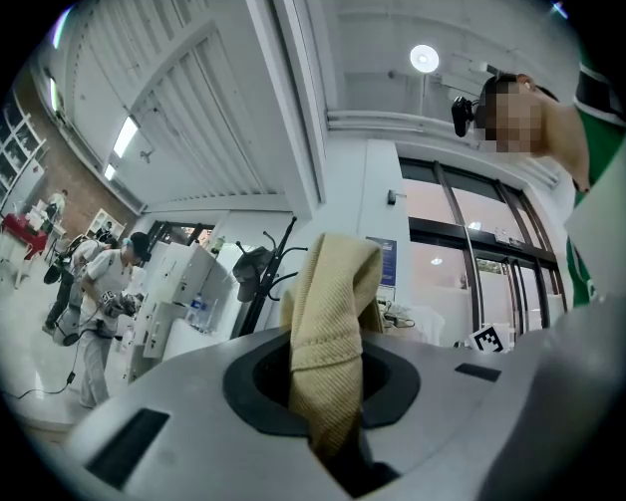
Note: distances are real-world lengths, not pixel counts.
direct distance point (448, 296)–point (337, 348) - 1.96 meters
Euclidean distance point (254, 270) to point (444, 238) - 2.18 meters
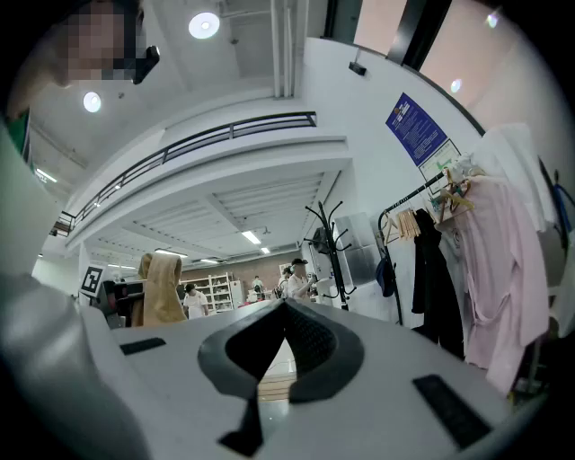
direct distance point (296, 207)–point (261, 138) - 1.86 meters
Euclidean distance point (243, 266) to point (355, 243) - 5.32 meters
